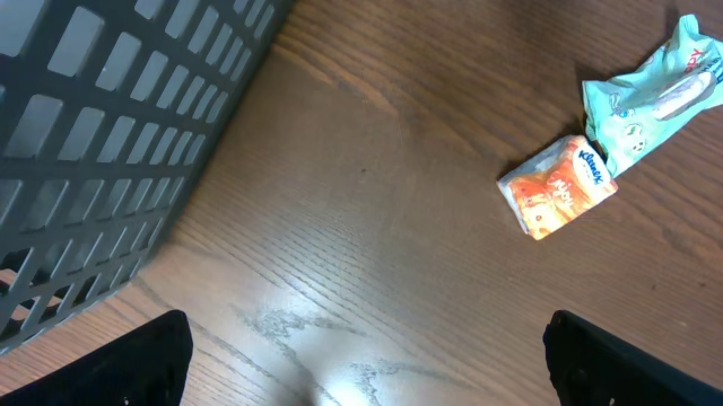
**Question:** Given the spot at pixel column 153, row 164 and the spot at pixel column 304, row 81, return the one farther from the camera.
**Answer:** The spot at pixel column 304, row 81.

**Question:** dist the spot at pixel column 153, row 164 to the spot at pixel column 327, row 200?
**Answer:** 13.9 centimetres.

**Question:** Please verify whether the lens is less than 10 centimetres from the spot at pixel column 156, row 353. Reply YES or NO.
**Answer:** YES.

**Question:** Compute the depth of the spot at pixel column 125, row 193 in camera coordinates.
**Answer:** 21.7 centimetres.

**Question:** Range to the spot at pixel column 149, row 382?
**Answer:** 8.0 centimetres.

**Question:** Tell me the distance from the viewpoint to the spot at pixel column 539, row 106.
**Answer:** 30.7 centimetres.

